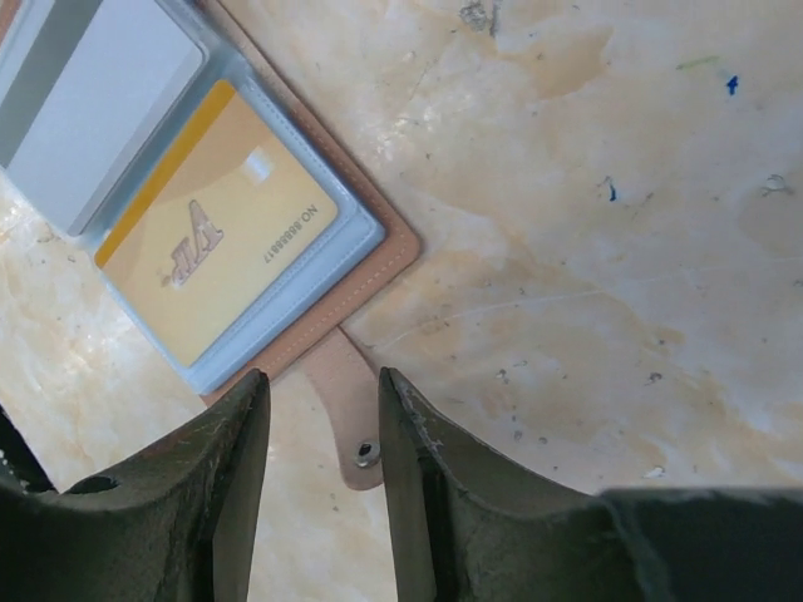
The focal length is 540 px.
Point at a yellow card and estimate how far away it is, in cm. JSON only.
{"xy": [232, 210], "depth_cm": 17.0}
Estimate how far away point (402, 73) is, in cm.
15.2
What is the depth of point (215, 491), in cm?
7.5
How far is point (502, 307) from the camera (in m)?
0.161
